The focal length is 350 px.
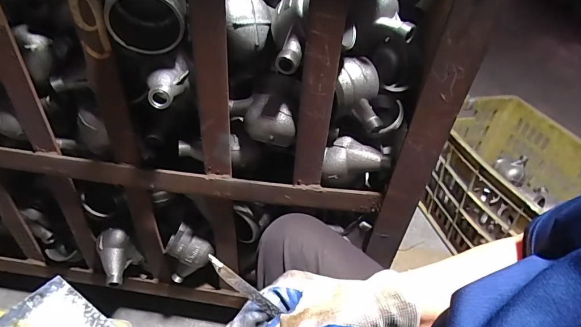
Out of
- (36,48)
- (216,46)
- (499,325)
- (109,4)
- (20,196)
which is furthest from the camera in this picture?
(20,196)

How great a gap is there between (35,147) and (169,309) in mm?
488

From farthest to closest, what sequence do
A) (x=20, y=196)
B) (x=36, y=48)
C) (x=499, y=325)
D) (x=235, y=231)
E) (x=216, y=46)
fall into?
(x=20, y=196) → (x=235, y=231) → (x=36, y=48) → (x=216, y=46) → (x=499, y=325)

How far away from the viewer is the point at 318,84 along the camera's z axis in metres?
0.410

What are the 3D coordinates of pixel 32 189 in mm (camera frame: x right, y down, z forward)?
(-492, 49, 662)

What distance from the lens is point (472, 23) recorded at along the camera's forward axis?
341mm

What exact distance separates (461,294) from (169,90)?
34.3cm

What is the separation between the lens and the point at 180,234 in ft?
2.084

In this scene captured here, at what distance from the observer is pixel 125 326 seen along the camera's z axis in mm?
479

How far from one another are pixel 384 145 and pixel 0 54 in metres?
0.516

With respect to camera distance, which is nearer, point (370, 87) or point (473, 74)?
point (473, 74)

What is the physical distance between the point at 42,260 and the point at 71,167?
33.3cm

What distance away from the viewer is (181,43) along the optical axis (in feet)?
1.314

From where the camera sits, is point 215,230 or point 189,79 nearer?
point 189,79

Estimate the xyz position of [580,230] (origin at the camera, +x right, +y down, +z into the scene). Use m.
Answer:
(0.198, 0.046, 0.237)

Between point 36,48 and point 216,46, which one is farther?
point 36,48

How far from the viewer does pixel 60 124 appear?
1.781 feet

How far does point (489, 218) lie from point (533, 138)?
40.5 cm

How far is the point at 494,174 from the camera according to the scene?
0.842 metres

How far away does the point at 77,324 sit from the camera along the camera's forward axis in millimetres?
475

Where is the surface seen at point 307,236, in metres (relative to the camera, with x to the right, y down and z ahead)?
(0.023, 0.101, 0.483)

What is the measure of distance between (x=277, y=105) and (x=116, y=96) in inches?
8.51

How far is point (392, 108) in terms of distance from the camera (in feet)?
1.793
